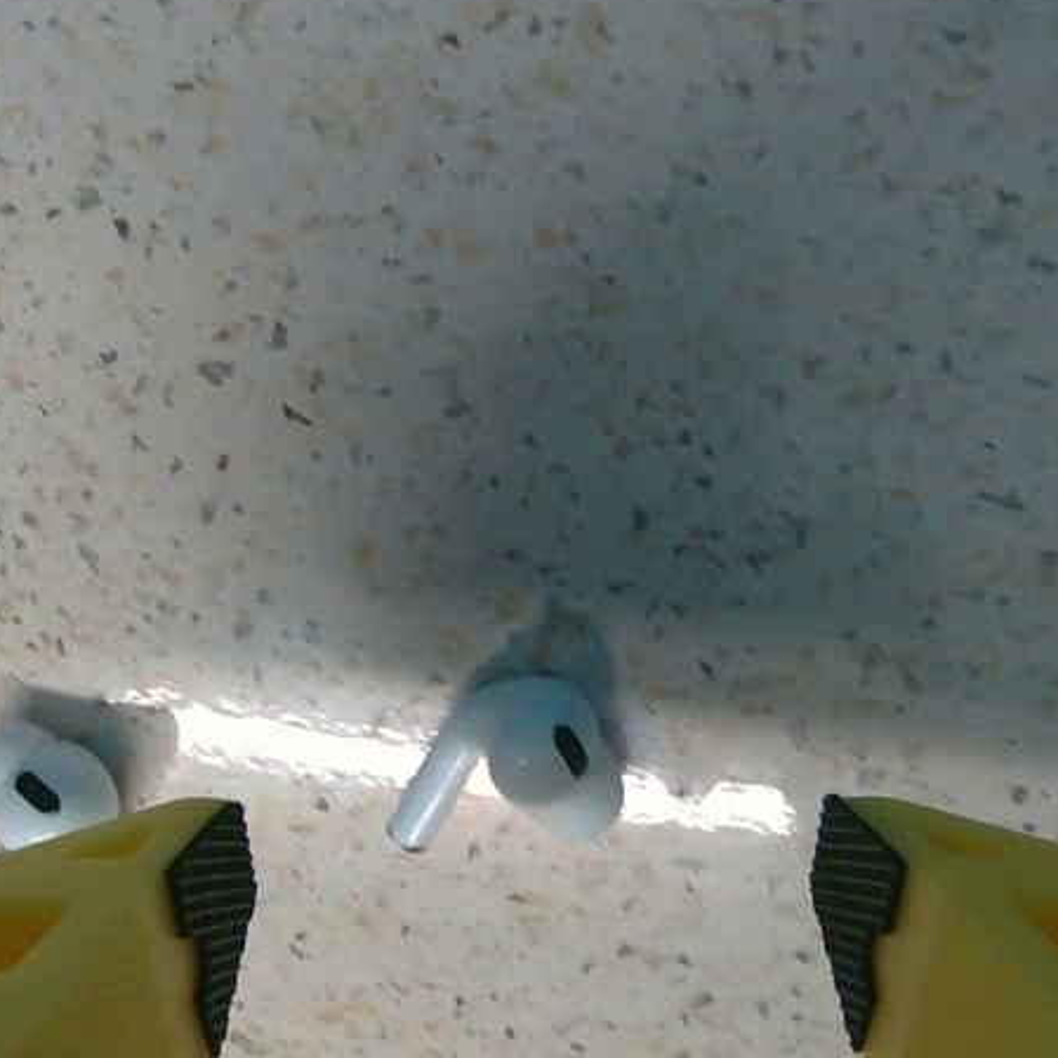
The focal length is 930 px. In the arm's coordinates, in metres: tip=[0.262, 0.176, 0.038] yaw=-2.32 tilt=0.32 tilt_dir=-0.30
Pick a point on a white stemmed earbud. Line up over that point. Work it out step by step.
White stemmed earbud: at (38, 785)
Spot straight below the gripper: (553, 756)
Gap right in the image ≈ -0.069 m
Gap up in the image ≈ -0.007 m
Image right, in the arm's axes = (cos(yaw), sin(yaw)) = (cos(-2.32), sin(-2.32)) = (-0.681, -0.732)
Image up, in the arm's axes = (-sin(yaw), cos(yaw)) = (0.732, -0.681)
Move = gap right × image right + gap up × image up = -0.069 × (-0.681, -0.732) + (-0.007) × (0.732, -0.681) = (0.042, 0.055) m
Goal = tip + move = (0.262, 0.176) + (0.042, 0.055) = (0.304, 0.231) m
Distance to move = √(0.042² + 0.055²) = 0.069 m
Lined up to begin with (within 0.02 m)? 0.069 ≥ 0.02, so no
